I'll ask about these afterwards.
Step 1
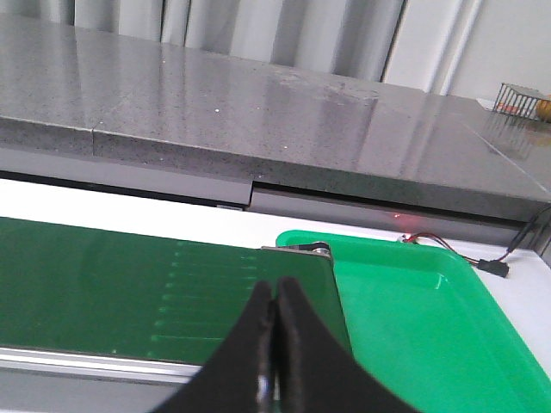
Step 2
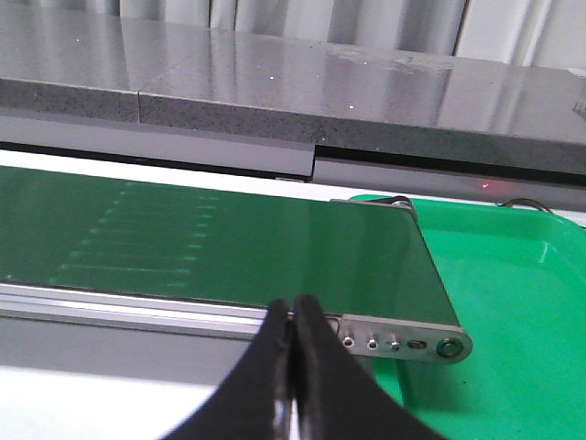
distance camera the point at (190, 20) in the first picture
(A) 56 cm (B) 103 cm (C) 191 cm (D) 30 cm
B
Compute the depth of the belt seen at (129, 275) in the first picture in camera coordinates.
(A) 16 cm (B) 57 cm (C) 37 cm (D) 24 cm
C
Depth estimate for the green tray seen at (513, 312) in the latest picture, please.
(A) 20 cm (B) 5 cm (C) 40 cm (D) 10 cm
C
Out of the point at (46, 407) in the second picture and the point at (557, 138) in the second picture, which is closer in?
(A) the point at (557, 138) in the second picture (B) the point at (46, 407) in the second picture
B
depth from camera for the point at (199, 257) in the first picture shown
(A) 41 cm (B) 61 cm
A
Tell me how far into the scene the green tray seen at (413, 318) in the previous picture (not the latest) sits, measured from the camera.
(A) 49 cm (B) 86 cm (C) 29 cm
A
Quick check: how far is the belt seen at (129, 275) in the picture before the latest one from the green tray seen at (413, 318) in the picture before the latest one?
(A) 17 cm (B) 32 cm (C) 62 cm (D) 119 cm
B
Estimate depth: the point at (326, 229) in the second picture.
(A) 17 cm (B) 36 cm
B
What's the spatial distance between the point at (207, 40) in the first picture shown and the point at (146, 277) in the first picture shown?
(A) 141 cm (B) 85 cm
B
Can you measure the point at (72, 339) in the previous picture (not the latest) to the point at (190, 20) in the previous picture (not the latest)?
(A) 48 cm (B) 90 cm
B
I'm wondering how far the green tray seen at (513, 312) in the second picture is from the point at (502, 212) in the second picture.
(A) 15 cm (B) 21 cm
A
